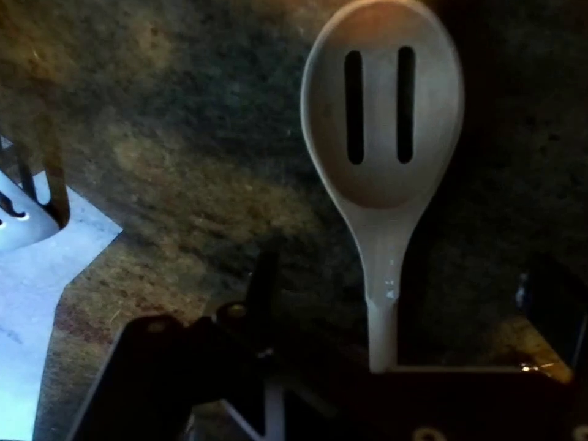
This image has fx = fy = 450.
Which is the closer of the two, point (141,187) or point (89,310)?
point (141,187)
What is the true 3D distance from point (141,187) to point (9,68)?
~2.6 inches
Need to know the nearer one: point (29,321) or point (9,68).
point (9,68)
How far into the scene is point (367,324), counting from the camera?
~8.2 inches
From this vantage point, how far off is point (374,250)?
~7.0 inches
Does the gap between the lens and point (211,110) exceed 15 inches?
no
